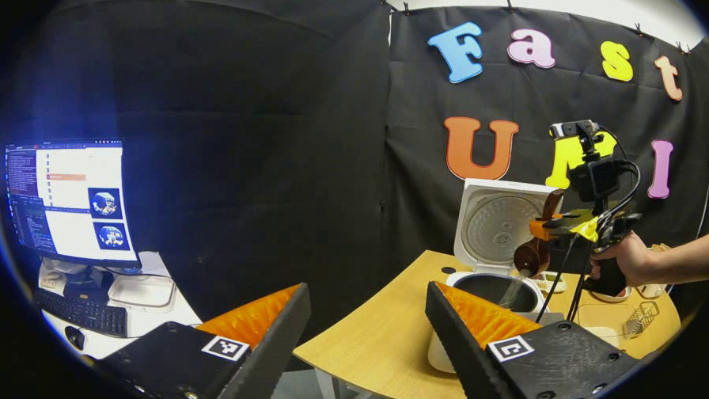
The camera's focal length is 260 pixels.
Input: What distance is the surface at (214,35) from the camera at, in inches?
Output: 18.7 in
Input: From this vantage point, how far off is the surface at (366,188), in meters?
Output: 1.114 m
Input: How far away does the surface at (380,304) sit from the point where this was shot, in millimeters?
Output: 633 mm
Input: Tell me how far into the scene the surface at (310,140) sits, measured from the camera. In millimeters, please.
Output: 846 mm
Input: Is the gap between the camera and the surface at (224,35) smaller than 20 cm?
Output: no
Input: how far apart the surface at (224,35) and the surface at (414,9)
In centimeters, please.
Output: 101.6 cm
